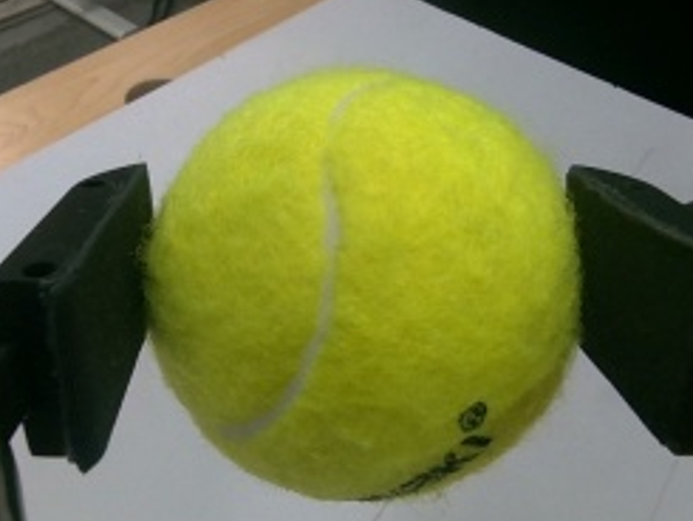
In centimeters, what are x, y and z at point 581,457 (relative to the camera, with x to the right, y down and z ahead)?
(10.8, 9.1, 28.9)

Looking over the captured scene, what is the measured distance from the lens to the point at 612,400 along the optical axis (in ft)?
1.020

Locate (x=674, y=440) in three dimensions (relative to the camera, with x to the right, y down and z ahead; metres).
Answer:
(0.045, 0.025, 0.086)

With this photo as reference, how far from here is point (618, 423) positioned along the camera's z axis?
0.303m

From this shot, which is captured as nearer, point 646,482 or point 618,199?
point 618,199

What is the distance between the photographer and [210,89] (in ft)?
1.471

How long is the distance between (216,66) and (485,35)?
237 mm

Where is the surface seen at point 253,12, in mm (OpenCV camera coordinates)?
(-88, -232, 572)

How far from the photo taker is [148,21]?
1.784m

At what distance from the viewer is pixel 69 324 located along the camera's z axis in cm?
7.5

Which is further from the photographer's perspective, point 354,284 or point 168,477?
point 168,477

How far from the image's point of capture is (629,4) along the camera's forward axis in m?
1.031

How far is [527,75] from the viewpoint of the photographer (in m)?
0.505

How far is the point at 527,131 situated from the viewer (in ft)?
1.491

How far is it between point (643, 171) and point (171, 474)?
366 millimetres

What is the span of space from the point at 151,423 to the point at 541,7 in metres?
1.144

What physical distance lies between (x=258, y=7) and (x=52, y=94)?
0.219 m

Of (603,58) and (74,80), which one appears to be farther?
(603,58)

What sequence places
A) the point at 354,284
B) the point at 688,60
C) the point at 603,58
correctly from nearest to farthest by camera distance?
the point at 354,284
the point at 688,60
the point at 603,58

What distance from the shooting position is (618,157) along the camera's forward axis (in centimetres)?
44.4

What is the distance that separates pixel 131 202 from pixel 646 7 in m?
1.121

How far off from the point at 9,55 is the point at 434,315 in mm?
1901

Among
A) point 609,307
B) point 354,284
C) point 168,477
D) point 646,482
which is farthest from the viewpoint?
point 646,482
